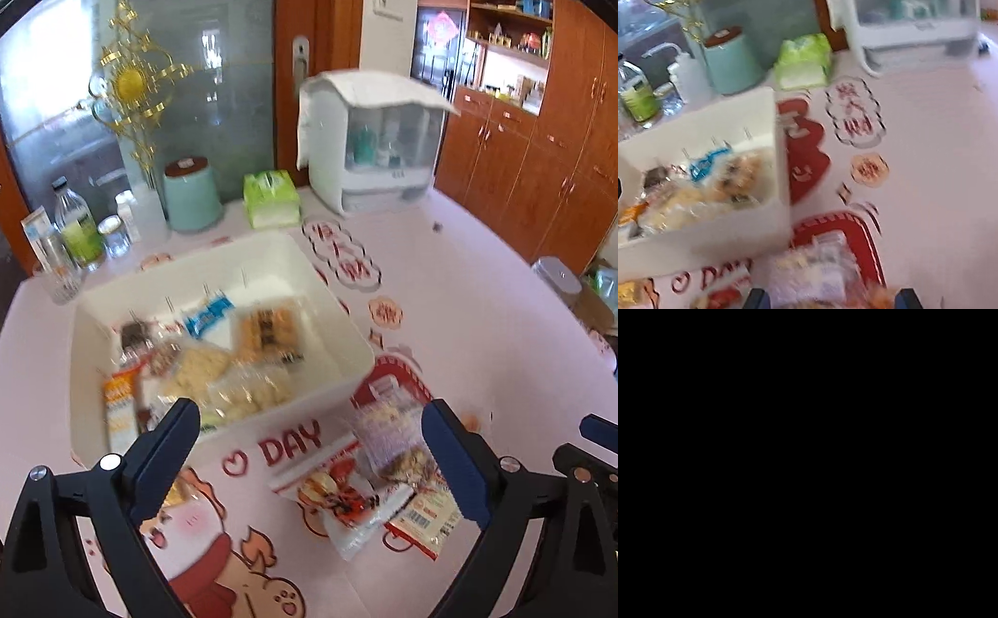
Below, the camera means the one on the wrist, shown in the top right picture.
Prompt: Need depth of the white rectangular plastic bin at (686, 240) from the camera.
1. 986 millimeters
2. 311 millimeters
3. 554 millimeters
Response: 2.

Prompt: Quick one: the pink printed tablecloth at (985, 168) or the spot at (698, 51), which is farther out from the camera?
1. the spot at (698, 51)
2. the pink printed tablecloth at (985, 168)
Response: 1.

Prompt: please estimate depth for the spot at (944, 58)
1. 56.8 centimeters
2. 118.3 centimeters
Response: 1.

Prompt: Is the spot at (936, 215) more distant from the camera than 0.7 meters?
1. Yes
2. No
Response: 2.

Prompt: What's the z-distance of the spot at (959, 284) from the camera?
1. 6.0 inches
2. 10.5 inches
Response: 2.

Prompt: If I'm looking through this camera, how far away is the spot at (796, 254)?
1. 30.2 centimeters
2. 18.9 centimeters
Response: 1.

